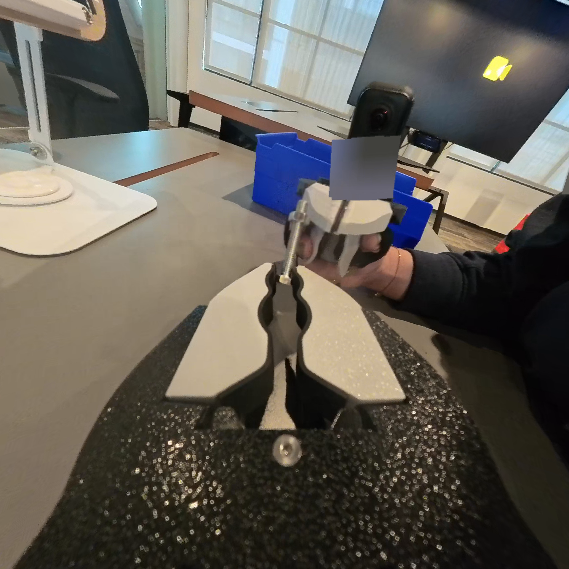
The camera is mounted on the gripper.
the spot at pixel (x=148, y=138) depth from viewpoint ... 0.54 meters.
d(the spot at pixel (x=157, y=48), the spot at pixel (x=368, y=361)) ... 4.58 meters.
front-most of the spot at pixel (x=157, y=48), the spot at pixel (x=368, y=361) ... The spot at pixel (x=368, y=361).
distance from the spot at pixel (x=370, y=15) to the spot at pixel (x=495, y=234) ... 3.51 meters.
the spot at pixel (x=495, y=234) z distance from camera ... 3.83 meters.
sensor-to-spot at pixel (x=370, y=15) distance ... 2.86 meters.
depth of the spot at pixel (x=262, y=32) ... 3.11 meters.
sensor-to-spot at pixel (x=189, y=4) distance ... 3.00 meters.
